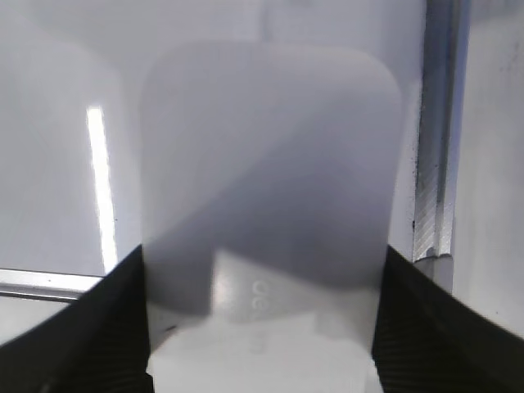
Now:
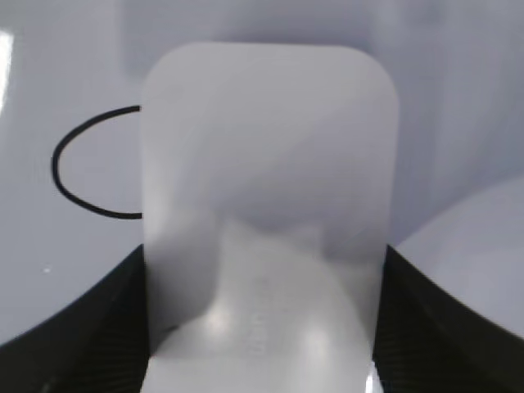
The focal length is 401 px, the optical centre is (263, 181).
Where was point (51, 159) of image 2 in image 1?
out of view
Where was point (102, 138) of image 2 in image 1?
out of view
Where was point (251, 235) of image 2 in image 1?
out of view
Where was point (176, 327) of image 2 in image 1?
moved
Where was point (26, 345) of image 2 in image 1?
on the gripper
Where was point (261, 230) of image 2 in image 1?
out of view
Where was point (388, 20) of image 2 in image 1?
out of view
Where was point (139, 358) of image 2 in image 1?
on the gripper
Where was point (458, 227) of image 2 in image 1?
out of view
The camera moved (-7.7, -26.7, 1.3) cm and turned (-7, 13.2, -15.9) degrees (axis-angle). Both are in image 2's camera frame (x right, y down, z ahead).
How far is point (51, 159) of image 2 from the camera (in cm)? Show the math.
In image 1: out of view, so can't triangulate
Depth ≈ 13.1 cm
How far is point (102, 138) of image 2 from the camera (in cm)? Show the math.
In image 1: out of view, so can't triangulate
Depth ≈ 12.8 cm
